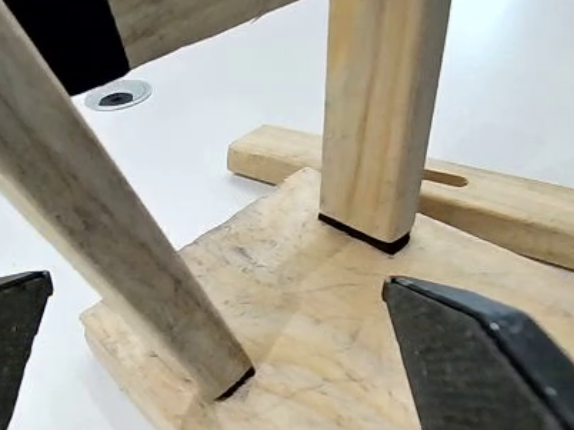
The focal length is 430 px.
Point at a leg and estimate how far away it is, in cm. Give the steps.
Pixel: (387, 25)
Edges: (328, 59), (437, 74)
Span in pixels = sqrt((437 - 328)**2 + (74 - 59)**2) = 110 px
Real span ~ 3.8 cm
Distance from the camera = focal length * real span / span in pixels = 430 * 3.8 / 110 = 14.9 cm
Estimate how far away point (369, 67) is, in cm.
14.9
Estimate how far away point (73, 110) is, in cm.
8.3
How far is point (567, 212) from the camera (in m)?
0.197
